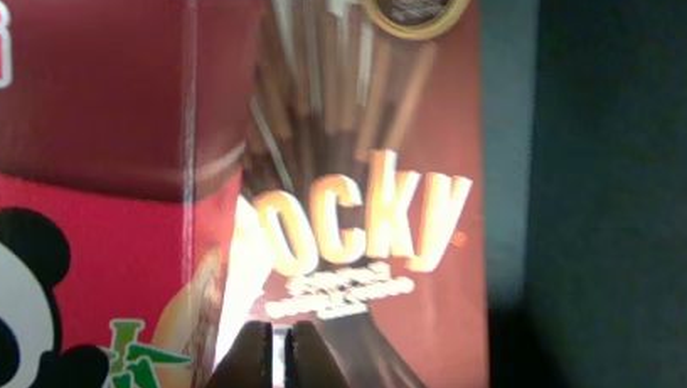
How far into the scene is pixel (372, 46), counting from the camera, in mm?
Close to 115 mm.
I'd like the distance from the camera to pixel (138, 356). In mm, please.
59 mm, roughly.
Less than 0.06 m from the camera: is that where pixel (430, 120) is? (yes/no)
no
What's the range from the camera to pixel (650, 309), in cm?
13.2 cm from the camera.
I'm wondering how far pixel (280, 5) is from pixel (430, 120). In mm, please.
Roughly 42 mm in a straight line.
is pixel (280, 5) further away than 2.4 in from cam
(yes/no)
yes
